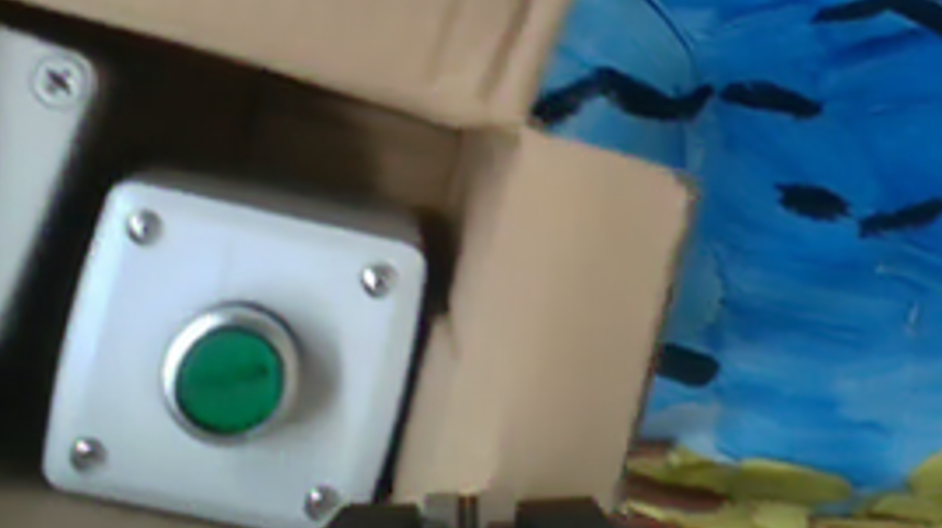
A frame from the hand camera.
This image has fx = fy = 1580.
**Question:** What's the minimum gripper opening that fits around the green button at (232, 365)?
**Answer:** About 2 cm.

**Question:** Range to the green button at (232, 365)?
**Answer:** It's about 34 cm away.

